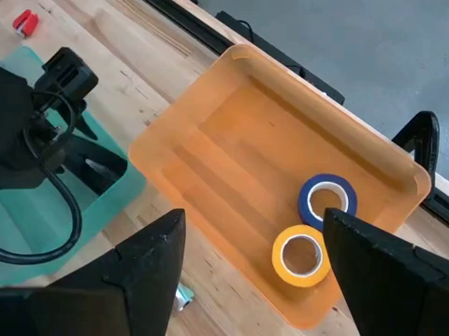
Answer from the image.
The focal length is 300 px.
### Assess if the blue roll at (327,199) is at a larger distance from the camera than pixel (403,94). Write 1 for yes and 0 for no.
0

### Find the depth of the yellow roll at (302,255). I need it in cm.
33.0

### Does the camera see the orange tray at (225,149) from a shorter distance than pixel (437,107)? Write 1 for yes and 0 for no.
1

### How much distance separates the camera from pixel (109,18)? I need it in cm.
48.4

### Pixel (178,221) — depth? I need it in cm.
9.4

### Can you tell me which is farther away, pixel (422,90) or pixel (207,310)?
pixel (422,90)

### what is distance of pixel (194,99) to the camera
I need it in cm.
35.7

